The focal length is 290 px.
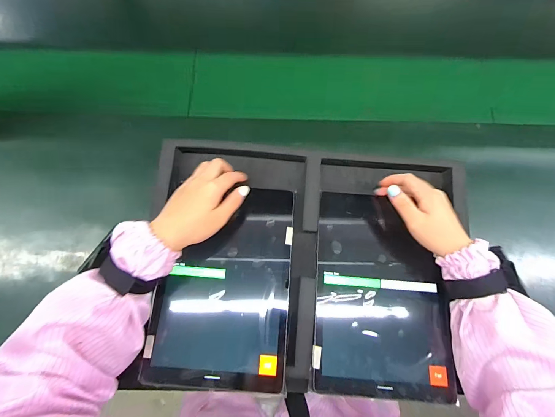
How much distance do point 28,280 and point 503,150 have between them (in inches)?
29.05

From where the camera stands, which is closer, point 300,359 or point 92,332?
point 92,332

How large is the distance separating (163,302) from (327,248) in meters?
0.221

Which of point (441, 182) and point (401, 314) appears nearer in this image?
point (401, 314)

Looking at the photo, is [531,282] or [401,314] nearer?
[401,314]

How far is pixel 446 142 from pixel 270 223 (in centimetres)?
32.7

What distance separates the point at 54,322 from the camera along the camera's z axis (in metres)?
0.272

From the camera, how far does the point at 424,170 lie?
1.383 feet

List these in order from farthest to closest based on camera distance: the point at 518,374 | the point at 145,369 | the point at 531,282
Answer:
the point at 531,282, the point at 145,369, the point at 518,374

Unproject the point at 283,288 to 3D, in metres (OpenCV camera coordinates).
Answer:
(0.008, 0.103, 0.370)

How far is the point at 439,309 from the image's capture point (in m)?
0.362

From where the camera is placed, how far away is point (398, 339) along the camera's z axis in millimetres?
353

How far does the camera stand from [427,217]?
0.341m

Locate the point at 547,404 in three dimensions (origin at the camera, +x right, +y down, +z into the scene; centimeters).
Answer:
(25.7, 18.6, 27.5)

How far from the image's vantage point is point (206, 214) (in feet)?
1.107

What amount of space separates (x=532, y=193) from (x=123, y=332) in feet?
1.954

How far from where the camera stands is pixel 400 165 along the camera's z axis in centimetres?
42.6

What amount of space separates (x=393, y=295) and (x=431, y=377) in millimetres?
98

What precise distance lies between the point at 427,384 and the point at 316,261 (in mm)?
188

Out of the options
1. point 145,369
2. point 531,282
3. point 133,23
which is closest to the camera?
point 145,369

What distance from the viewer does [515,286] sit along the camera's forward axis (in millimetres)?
336

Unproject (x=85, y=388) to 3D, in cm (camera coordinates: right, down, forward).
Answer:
(-19.5, 18.3, 29.4)

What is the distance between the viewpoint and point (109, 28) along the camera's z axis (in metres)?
0.671
